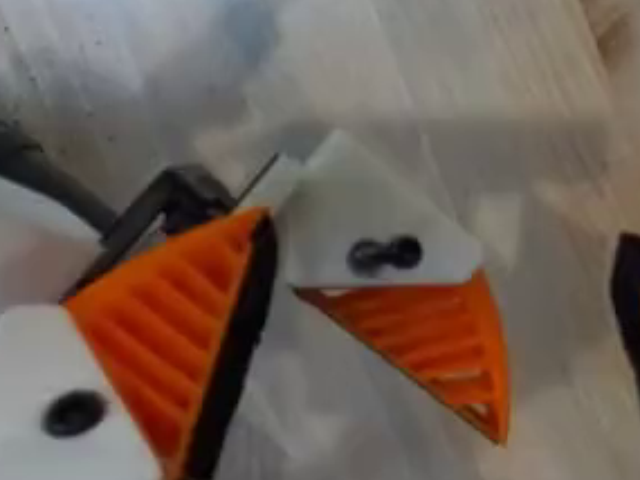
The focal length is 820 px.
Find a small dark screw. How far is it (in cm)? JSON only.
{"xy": [400, 252], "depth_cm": 21.8}
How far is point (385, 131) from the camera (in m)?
0.387
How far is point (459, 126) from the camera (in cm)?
38.9
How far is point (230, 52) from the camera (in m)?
0.379
